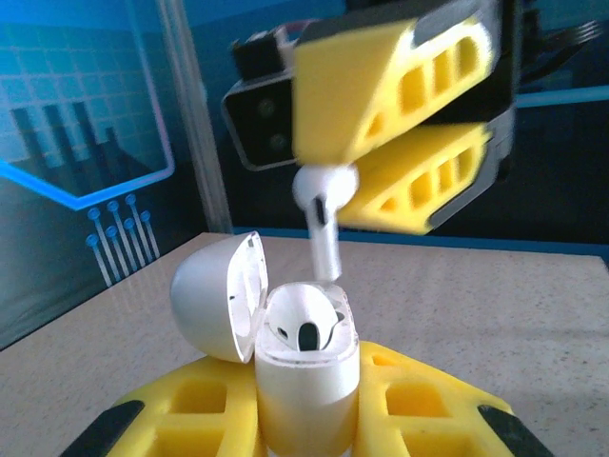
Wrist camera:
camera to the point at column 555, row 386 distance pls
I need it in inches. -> 12.4 in
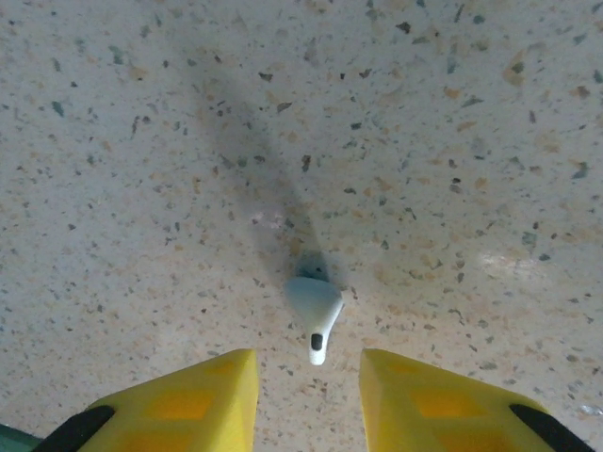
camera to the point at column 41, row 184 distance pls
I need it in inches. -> 4.7 in
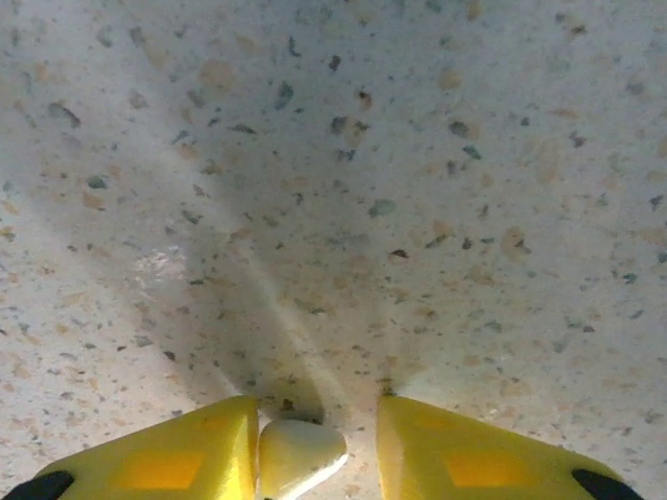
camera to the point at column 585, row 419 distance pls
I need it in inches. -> 3.5 in
